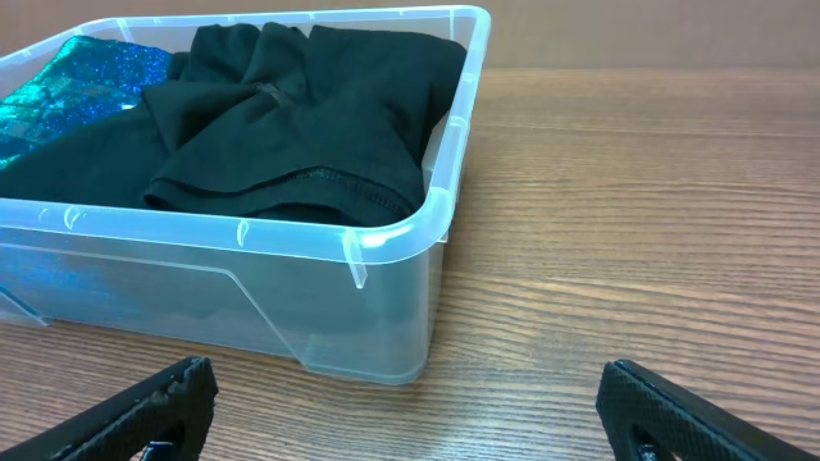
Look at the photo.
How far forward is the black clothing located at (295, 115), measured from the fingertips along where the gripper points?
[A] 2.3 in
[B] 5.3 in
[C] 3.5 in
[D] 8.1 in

[B]

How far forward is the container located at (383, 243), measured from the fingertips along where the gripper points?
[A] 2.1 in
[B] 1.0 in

[A]

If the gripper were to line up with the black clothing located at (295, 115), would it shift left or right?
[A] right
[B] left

[B]

